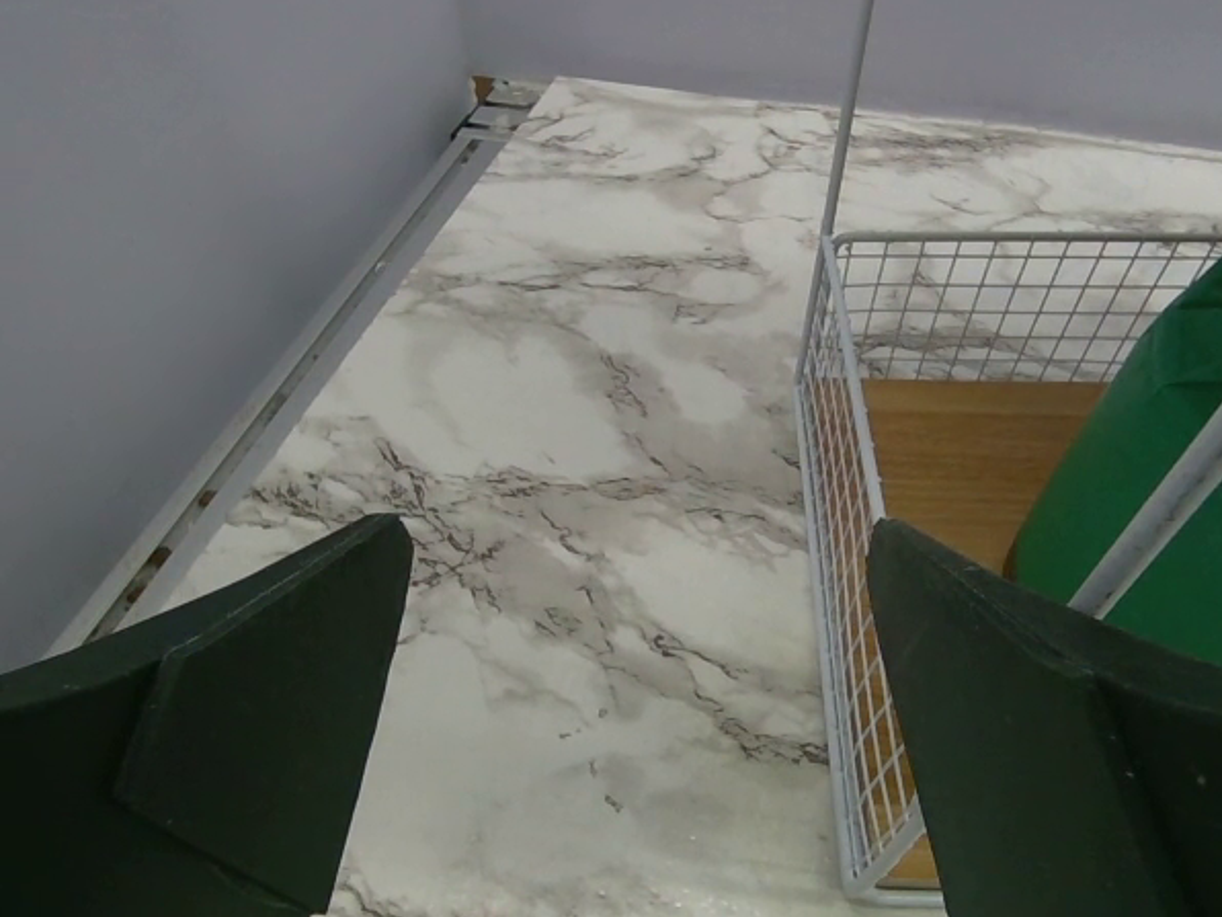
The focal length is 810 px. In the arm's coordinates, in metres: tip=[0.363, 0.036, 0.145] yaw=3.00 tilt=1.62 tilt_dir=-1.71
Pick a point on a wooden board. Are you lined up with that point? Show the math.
Wooden board: at (968, 452)
Going straight down, the gripper lands at: (639, 786)
Offset right in the picture ≈ 0.126 m
Offset up in the picture ≈ 0.120 m
Picture right, in the arm's axes = (cos(yaw), sin(yaw)) = (cos(3.00), sin(3.00)) = (-0.990, 0.141)
Picture up, in the arm's axes = (-sin(yaw), cos(yaw)) = (-0.141, -0.990)
Move = offset right × picture right + offset up × picture up = 0.126 × (-0.990, 0.141) + 0.120 × (-0.141, -0.990) = (-0.142, -0.101) m
Target = tip + move = (0.363, 0.036) + (-0.142, -0.101) = (0.221, -0.065) m
Length of the move = √((-0.142)² + (-0.101)²) = 0.174 m
Lined up (within 0.02 m)? 0.174 ≥ 0.02, so no
